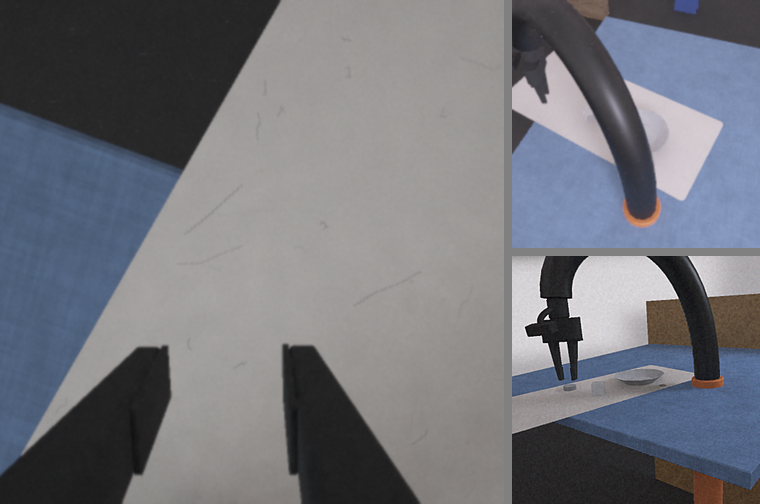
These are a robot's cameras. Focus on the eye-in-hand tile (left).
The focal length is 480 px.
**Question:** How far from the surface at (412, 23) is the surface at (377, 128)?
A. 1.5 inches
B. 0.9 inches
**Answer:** A.

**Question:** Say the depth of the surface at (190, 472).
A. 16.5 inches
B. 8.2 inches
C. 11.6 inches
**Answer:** B.

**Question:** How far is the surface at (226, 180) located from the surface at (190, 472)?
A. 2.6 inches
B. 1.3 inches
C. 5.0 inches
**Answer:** C.

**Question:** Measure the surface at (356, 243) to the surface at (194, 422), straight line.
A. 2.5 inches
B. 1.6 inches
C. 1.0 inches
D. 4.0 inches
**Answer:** D.

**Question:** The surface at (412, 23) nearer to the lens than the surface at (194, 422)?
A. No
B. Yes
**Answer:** B.

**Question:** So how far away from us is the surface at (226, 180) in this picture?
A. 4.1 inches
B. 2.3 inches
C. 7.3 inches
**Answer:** C.

